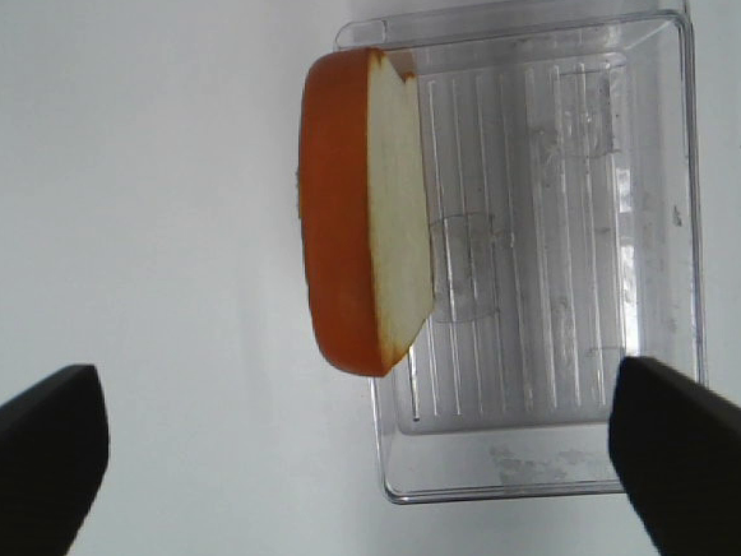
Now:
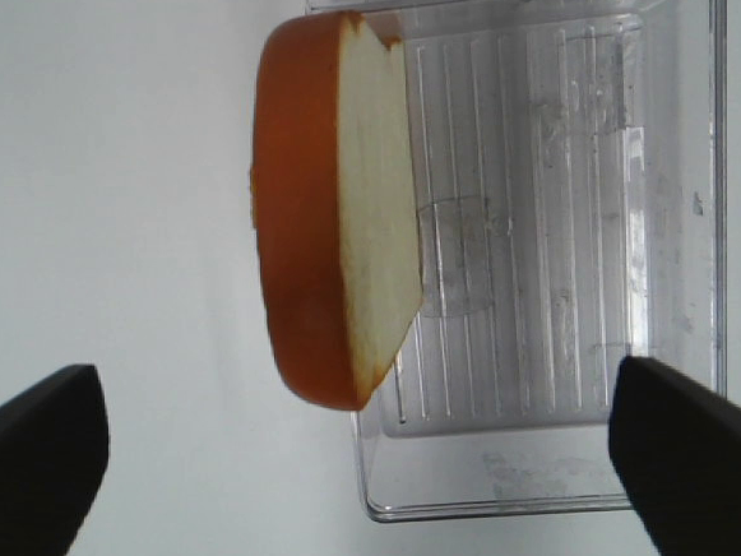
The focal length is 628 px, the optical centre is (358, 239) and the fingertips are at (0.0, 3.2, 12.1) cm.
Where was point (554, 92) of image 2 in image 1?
[549, 120]
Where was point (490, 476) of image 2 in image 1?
[497, 466]
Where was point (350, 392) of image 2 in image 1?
[375, 356]
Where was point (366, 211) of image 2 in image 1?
[388, 212]
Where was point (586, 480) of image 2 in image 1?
[584, 468]
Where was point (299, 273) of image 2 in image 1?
[336, 254]
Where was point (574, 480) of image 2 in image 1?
[573, 468]
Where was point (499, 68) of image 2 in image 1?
[500, 99]
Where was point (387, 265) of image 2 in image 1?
[404, 263]
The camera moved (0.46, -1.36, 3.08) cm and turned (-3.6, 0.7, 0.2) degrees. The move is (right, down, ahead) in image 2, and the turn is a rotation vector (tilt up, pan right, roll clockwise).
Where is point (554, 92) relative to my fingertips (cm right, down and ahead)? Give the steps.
Same point in image 1: (549, 120)
Lens distortion: small
Without the rotation = (549, 120) rotated by (3.6, -0.7, -0.2) degrees = (543, 78)
Parallax in y = 78 - 92 = -14 px
Pixels from centre = 78 - 239 = -161 px
Depth = (focal length * move down - pixels from centre * move ahead) / parallax = (628 * (-1.36) - (-161) * 3.08) / (-14) = (-854.08 - (-495.88)) / (-14) = -358.2 / (-14) = 25.6 cm
Right of the camera = (x - centre x) * depth / focal length = (554 - 358) * 25.6 / 628 = 8.0 cm
Down from the camera = (y - centre y) * depth / focal length = (92 - 239) * 25.6 / 628 = -6.0 cm
Offset = (right, down, depth) - fingertips = (8.0, -6.0, 25.6) - (0.0, 3.2, 12.1) = (8.0, -9.2, 13.5) cm
Is that point where the fingertips would close? no
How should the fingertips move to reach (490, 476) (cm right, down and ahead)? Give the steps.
Same point in image 1: (497, 466)
Lens distortion: small
Without the rotation = (497, 466) rotated by (3.6, -0.7, -0.2) degrees = (487, 421)
Parallax in y = 421 - 476 = -55 px
Pixels from centre = 421 - 239 = 182 px
Depth = (focal length * move down - pixels from centre * move ahead) / parallax = (628 * (-1.36) - 182 * 3.08) / (-55) = (-854.08 - 560.56) / (-55) = -1414.64 / (-55) = 25.7 cm
Right of the camera = (x - centre x) * depth / focal length = (490 - 358) * 25.7 / 628 = 5.4 cm
Down from the camera = (y - centre y) * depth / focal length = (476 - 239) * 25.7 / 628 = 9.7 cm
Offset = (right, down, depth) - fingertips = (5.4, 9.7, 25.7) - (0.0, 3.2, 12.1) = (5.4, 6.5, 13.6) cm
Is that point where the fingertips would close? no
